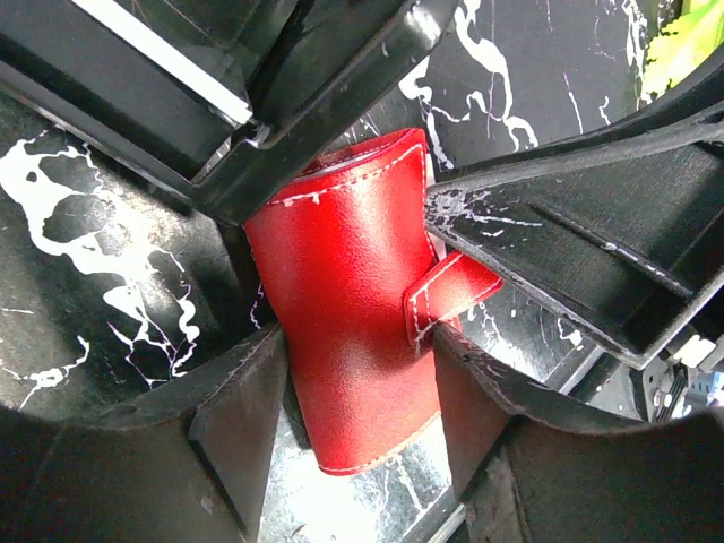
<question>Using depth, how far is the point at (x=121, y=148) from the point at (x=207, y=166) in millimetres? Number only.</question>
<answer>18</answer>
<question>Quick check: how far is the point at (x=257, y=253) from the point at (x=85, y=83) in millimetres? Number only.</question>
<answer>62</answer>
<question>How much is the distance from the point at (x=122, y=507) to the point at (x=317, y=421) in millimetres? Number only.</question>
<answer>96</answer>
